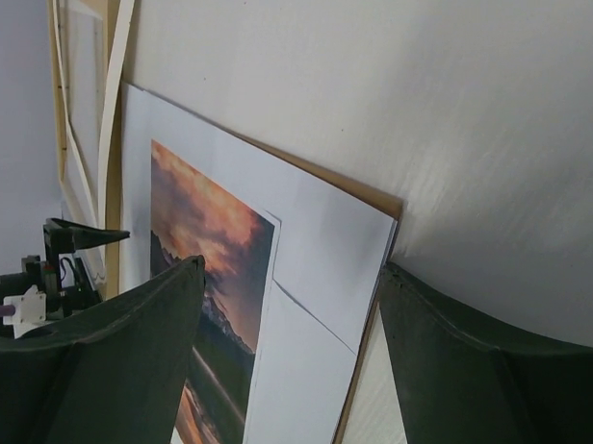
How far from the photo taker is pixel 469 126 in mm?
119

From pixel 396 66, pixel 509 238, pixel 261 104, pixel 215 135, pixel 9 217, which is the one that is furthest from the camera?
pixel 9 217

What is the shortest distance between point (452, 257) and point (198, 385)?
0.281 meters

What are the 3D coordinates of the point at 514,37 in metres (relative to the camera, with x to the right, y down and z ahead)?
(0.062, -0.053, 0.106)

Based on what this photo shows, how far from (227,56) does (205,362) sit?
0.776ft

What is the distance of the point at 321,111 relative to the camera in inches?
6.69

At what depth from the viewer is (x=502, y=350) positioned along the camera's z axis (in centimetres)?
6.2

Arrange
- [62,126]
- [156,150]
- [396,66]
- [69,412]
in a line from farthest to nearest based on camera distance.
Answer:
1. [62,126]
2. [156,150]
3. [396,66]
4. [69,412]

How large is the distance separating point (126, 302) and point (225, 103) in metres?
0.168

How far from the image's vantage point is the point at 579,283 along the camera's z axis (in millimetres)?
100

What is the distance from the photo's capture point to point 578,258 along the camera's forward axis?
0.100 metres

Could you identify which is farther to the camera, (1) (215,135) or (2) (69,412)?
(1) (215,135)

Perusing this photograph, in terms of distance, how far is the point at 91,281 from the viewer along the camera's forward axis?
2.310ft

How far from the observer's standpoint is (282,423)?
22.8cm

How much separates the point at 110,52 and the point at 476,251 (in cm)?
41.6

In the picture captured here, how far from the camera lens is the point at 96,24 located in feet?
1.509

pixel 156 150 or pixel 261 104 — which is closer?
pixel 261 104

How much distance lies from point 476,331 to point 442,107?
0.254ft

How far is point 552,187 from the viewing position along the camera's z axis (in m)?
0.103

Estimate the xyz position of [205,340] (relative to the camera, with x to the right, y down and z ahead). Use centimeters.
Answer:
(-7.4, 9.7, 30.7)

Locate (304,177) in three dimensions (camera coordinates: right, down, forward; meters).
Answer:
(0.004, -0.022, 0.183)

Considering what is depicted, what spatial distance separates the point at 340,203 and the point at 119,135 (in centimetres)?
35.4

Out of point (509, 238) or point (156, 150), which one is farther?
point (156, 150)
